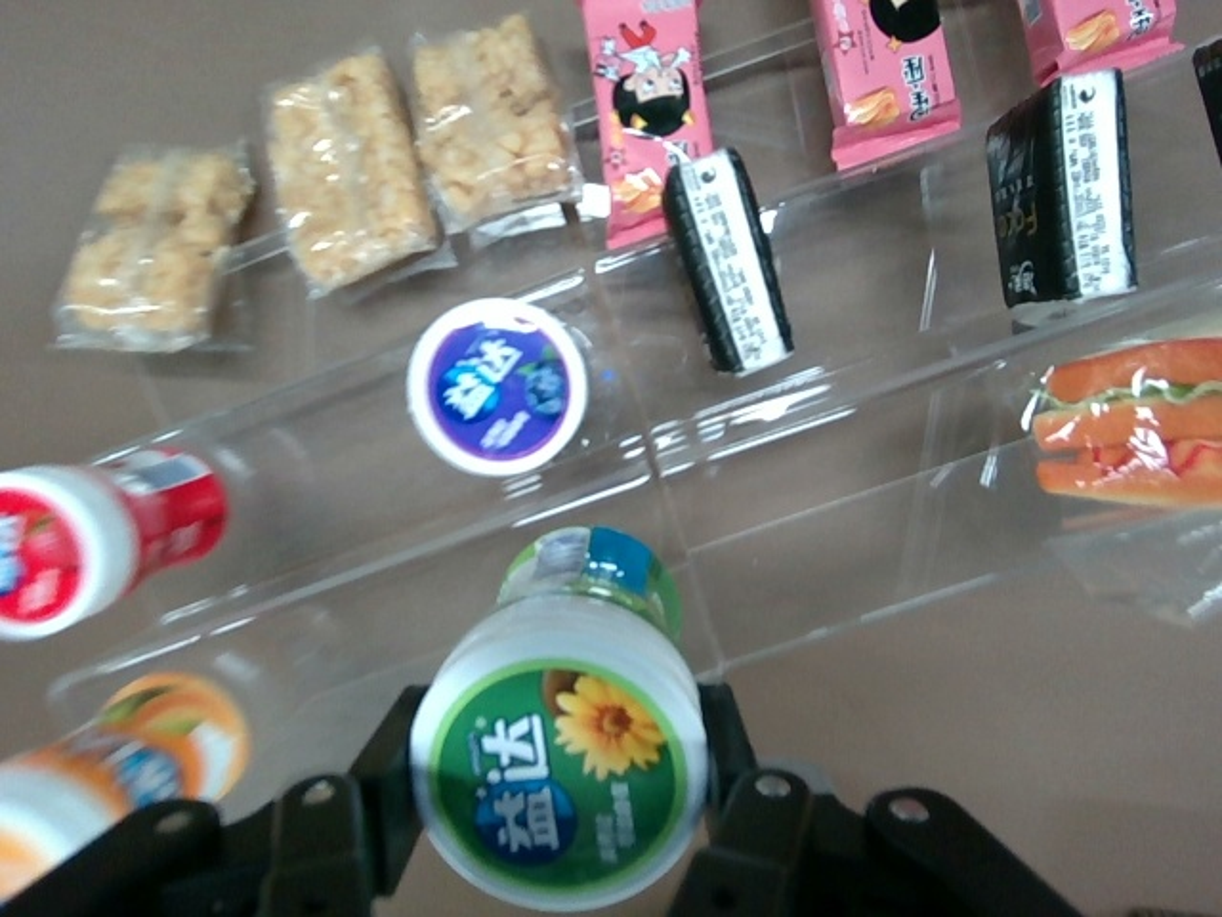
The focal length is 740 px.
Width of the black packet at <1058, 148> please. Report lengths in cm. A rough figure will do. about 5 centimeters
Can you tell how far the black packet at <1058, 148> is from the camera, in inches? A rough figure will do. about 10 inches
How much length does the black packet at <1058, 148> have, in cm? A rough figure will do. about 7 centimeters
